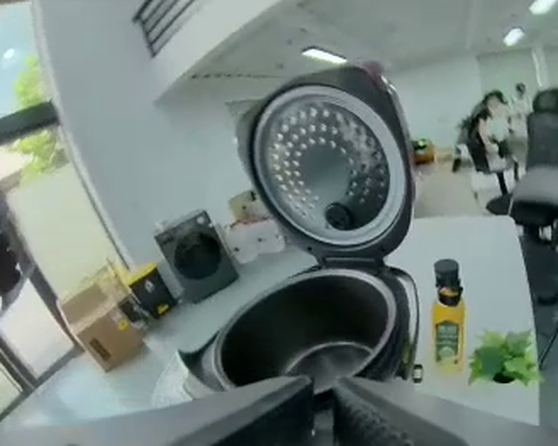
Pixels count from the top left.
**From the camera's point of view, is the spot at pixel x=143, y=160 or the spot at pixel x=501, y=66 farther away? Answer in a sentence.**
When the spot at pixel x=501, y=66 and the spot at pixel x=143, y=160 are compared by camera distance, the farther is the spot at pixel x=501, y=66.

**What is the distance between the camera and the spot at pixel x=180, y=60? Answer in a sentence.**
The scene depth at the spot at pixel x=180, y=60 is 2.78 metres.

**How far is the spot at pixel x=389, y=133 from where the picture was taken? Answer in a sentence.**
The scene depth at the spot at pixel x=389, y=133 is 0.27 metres.

**Let me check the distance from the spot at pixel x=180, y=60 to the spot at pixel x=501, y=66. Answer in a sentence.**
The distance of the spot at pixel x=180, y=60 from the spot at pixel x=501, y=66 is about 6.34 metres.

**closer to camera: the spot at pixel x=435, y=75 or the spot at pixel x=114, y=278? Answer in a sentence.**
Of the spot at pixel x=435, y=75 and the spot at pixel x=114, y=278, the one in front from the camera's view is the spot at pixel x=114, y=278.

**depth from camera for the spot at pixel x=145, y=287
Answer in a sentence.**
From the viewpoint of this photo, the spot at pixel x=145, y=287 is 2.76 metres away.

